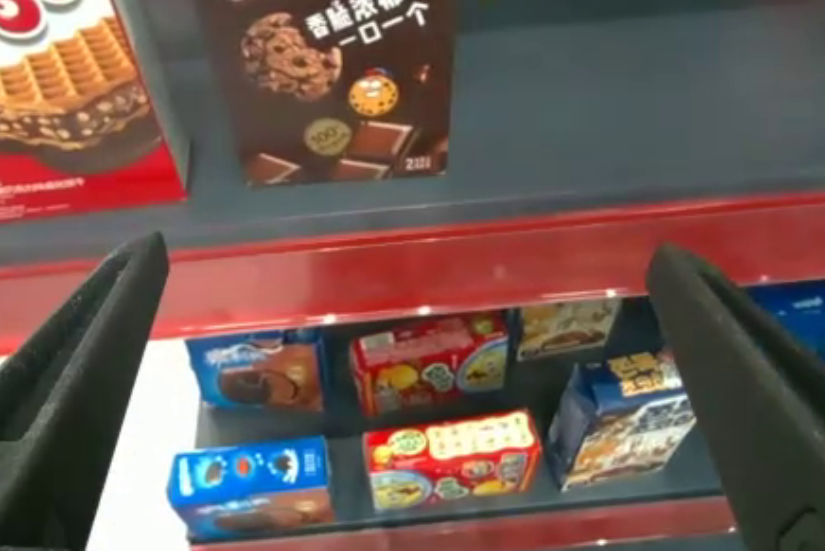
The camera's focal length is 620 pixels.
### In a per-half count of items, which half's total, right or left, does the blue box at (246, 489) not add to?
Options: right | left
right

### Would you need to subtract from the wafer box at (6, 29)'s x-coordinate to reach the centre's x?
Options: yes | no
no

